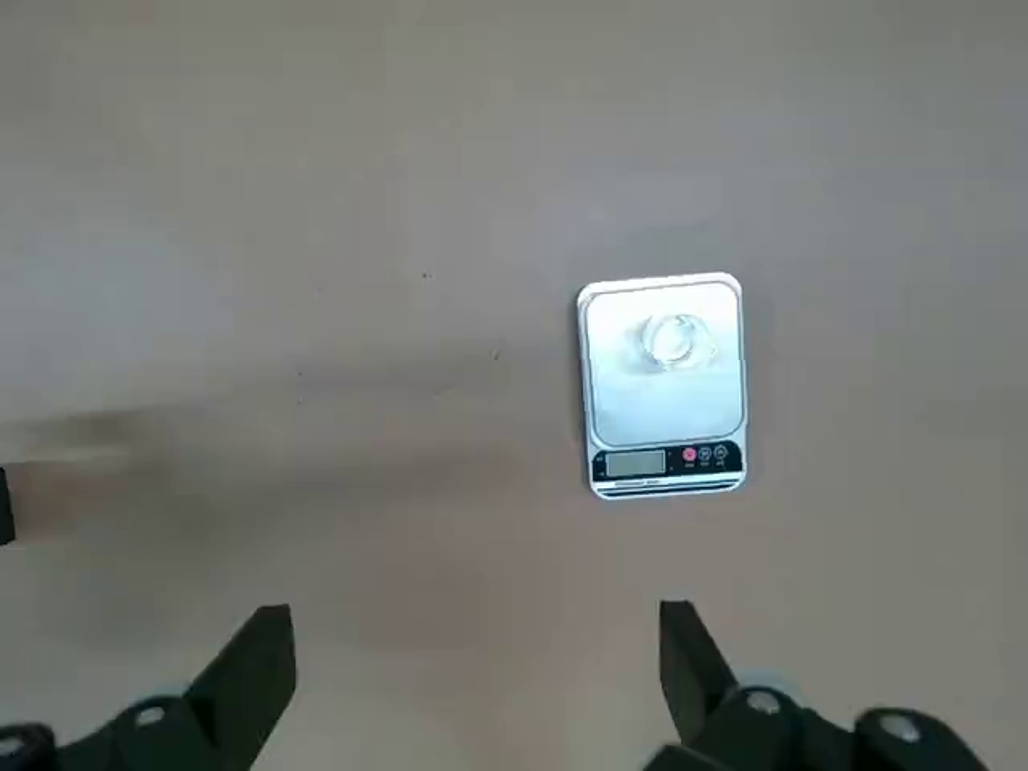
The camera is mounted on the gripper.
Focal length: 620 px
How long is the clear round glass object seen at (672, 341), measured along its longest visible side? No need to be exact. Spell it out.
Six centimetres.
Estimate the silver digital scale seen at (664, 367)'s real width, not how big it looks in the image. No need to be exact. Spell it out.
Fourteen centimetres.
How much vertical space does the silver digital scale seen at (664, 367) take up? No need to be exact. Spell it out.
Four centimetres.
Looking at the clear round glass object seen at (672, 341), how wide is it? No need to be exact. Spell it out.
Five centimetres.
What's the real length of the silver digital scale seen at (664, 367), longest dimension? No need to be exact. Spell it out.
Twenty centimetres.
